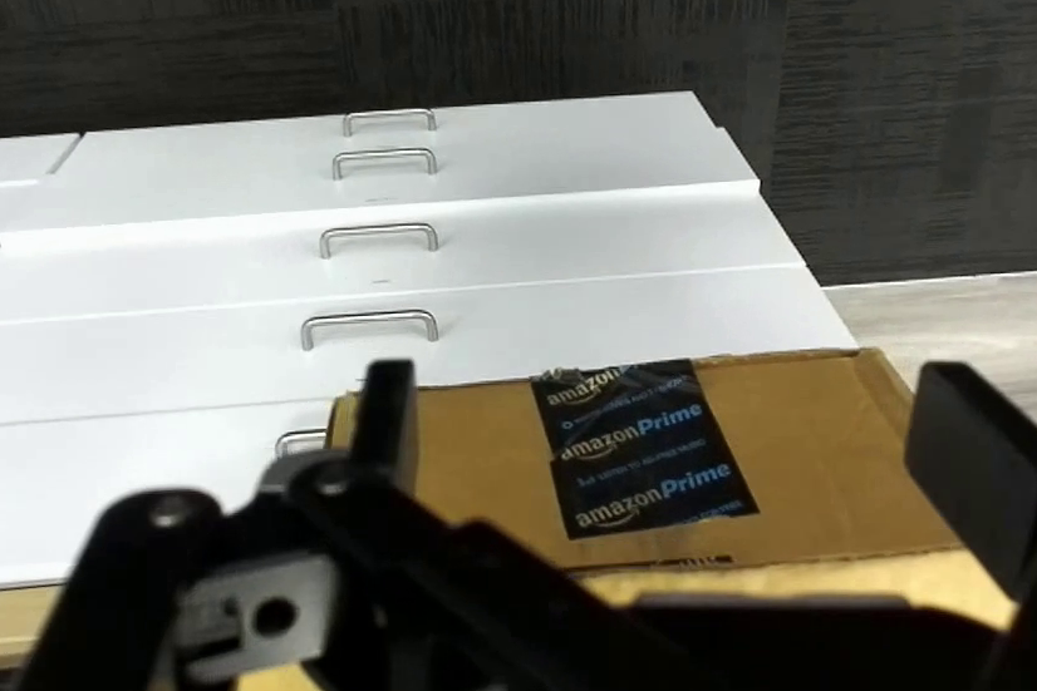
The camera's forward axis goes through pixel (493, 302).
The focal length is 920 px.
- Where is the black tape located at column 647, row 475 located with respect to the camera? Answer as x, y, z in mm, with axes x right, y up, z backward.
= (57, -65, -343)
